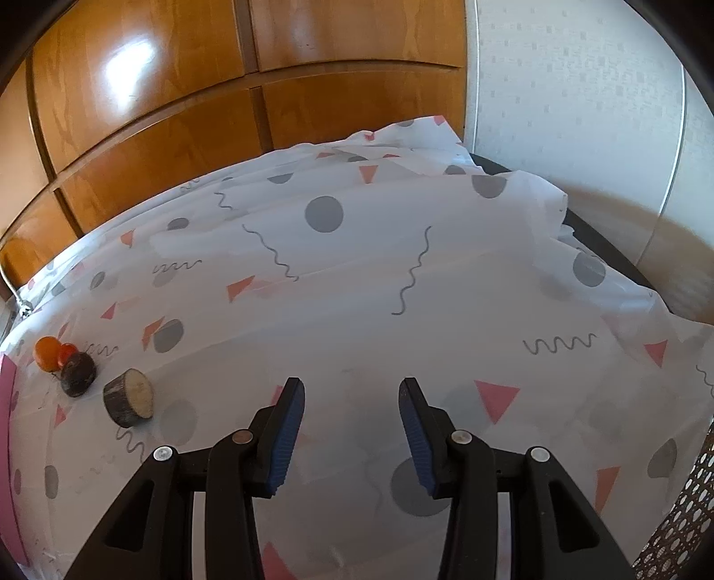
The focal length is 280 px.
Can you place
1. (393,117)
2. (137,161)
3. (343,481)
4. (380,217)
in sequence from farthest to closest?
1. (393,117)
2. (137,161)
3. (380,217)
4. (343,481)

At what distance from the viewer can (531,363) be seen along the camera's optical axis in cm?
13.9

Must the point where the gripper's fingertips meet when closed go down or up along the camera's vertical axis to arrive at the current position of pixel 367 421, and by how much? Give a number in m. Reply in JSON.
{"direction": "down", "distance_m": 0.018}

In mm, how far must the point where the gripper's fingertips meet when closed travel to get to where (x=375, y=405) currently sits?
17

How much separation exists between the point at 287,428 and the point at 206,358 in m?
0.104

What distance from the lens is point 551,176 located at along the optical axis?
31.4 centimetres

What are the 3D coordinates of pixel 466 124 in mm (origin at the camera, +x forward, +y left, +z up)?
(429, -236, 383)

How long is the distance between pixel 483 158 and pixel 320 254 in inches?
15.56

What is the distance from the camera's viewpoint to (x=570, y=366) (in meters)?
0.132

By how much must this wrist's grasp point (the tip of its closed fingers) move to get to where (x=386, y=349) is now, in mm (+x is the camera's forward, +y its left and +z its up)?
(27, -19, 15)

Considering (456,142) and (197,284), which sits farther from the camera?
(456,142)

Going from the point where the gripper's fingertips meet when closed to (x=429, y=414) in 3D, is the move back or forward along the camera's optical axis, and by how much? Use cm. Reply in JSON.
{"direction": "back", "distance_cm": 4.5}

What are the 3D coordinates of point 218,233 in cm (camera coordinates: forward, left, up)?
(23.1, 12.6, 7.4)

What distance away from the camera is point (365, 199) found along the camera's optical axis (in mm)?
200

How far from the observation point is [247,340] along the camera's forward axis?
167 millimetres

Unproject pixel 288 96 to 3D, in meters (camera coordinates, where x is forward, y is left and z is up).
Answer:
(0.311, 0.094, 0.324)

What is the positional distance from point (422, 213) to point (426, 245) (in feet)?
0.081

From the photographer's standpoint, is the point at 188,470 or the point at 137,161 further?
the point at 137,161

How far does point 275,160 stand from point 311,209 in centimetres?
22.7

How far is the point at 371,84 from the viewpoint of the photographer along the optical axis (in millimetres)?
332

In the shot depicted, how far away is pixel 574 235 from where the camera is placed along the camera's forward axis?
0.773ft

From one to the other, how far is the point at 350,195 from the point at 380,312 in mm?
97

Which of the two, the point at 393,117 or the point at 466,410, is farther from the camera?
the point at 393,117

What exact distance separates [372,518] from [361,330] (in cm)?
10.6

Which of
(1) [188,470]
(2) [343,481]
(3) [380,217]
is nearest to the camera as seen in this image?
(1) [188,470]

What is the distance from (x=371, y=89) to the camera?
0.338 m

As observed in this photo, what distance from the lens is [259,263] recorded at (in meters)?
0.222
